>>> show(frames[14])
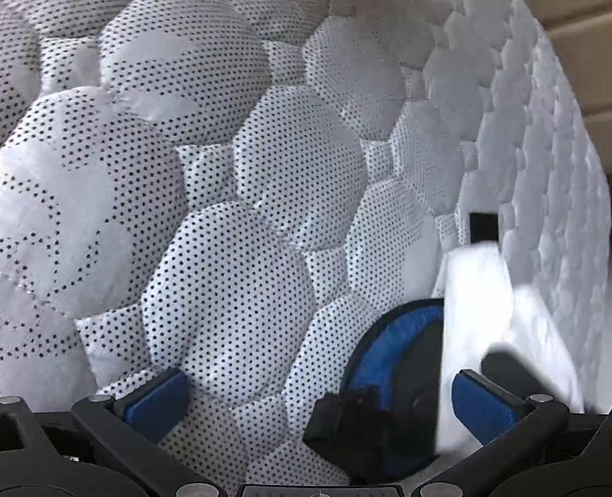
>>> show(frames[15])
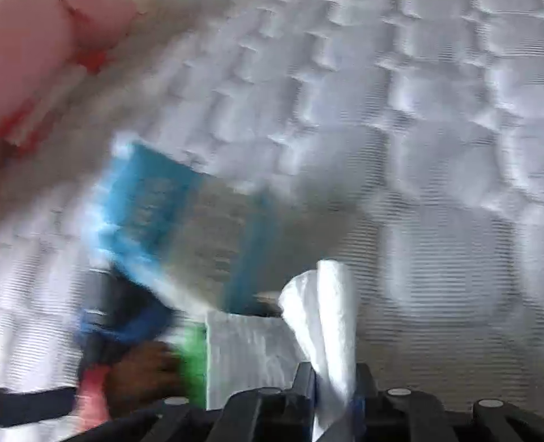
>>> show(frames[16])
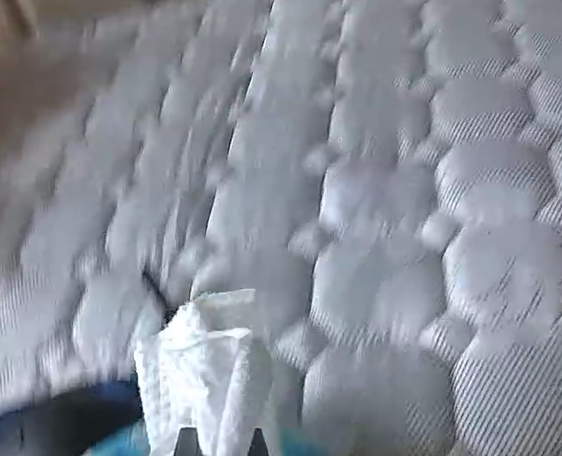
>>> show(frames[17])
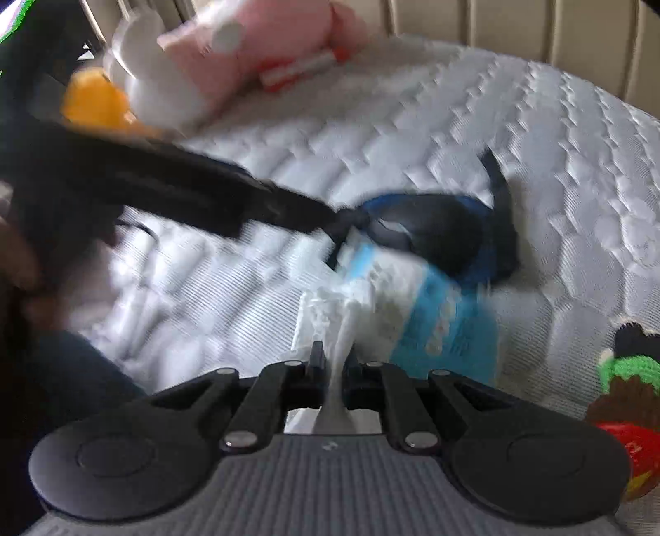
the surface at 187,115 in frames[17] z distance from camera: 392 millimeters.
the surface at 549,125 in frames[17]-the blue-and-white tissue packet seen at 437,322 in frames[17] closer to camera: The blue-and-white tissue packet seen at 437,322 in frames[17].
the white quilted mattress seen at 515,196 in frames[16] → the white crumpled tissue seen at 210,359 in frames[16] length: 263 millimeters.
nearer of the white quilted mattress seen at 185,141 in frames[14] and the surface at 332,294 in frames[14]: The white quilted mattress seen at 185,141 in frames[14].
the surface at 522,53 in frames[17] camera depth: 415 millimeters.
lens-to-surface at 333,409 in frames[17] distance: 102 millimeters.
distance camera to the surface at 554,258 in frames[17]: 199 millimeters.
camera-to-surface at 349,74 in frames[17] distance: 425 millimeters.
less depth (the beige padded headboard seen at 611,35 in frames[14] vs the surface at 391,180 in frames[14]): The surface at 391,180 in frames[14].
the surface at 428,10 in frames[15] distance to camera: 345 millimeters.
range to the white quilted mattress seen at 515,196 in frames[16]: 348 millimeters.
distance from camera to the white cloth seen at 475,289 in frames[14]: 186 millimeters.
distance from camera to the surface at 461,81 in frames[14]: 287 millimeters.
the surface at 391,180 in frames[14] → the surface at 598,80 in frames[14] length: 601 millimeters.
